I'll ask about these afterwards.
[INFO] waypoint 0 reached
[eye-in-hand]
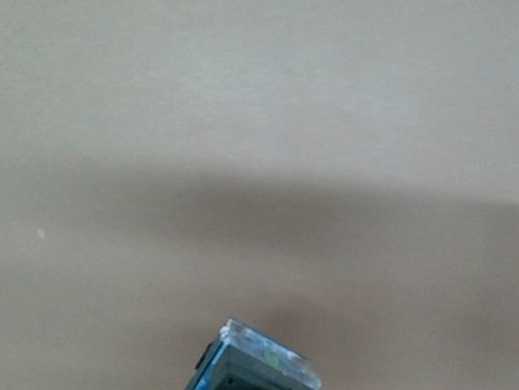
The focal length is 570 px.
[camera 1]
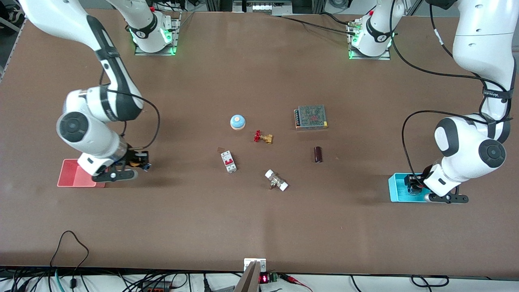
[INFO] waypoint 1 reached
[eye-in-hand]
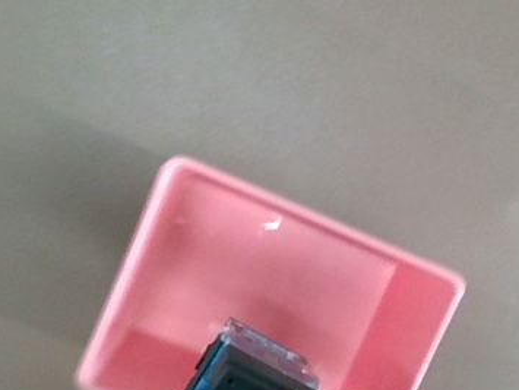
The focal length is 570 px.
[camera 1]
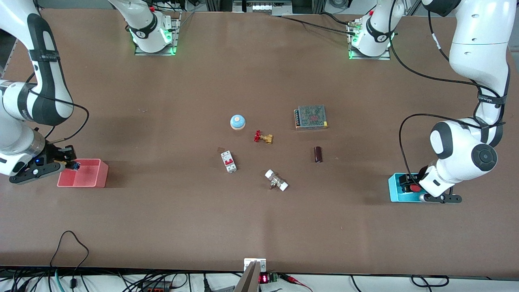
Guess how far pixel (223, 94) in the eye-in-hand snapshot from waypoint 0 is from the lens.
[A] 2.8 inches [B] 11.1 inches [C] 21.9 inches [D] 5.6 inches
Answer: B
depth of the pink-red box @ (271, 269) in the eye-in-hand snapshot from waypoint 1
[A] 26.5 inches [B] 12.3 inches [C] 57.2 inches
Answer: B
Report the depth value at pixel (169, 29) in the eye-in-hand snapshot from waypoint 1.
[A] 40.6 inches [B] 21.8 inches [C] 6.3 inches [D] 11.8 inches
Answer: D
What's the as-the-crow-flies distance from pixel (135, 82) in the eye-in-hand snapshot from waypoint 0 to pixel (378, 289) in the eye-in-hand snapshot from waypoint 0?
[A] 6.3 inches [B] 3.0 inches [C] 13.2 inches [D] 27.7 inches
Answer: A
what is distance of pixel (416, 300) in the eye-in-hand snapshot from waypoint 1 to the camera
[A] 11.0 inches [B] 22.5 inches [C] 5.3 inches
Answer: A
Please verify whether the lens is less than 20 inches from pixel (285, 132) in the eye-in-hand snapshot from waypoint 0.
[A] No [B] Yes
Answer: B
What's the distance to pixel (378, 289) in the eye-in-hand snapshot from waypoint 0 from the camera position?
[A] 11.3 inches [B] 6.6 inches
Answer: A
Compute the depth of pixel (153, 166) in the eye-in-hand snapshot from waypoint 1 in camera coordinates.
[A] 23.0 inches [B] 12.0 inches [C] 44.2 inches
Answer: B
